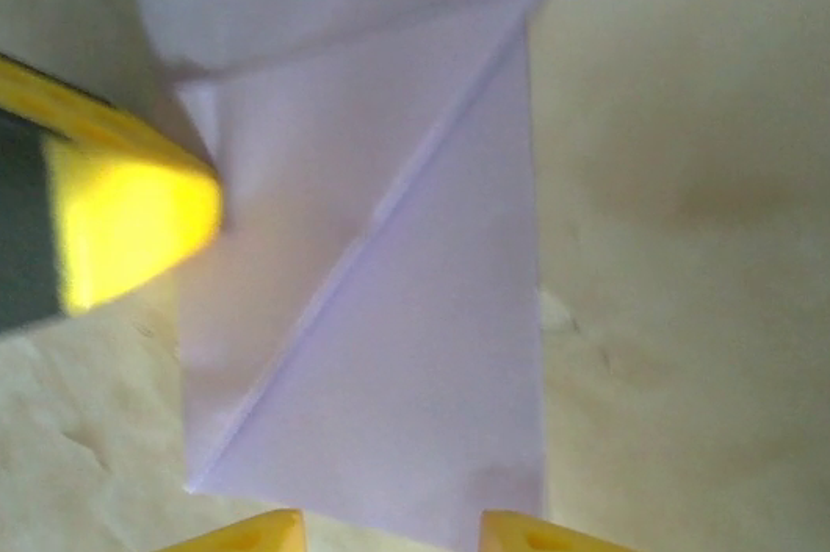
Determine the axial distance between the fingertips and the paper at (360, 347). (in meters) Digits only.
0.04
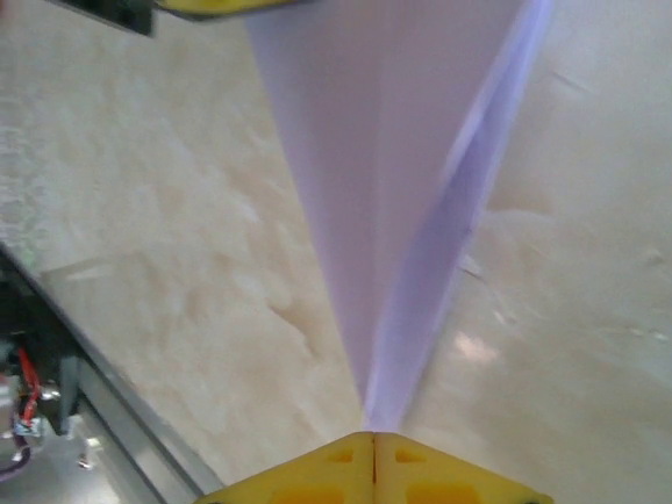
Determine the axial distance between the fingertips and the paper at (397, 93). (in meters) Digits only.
0.05
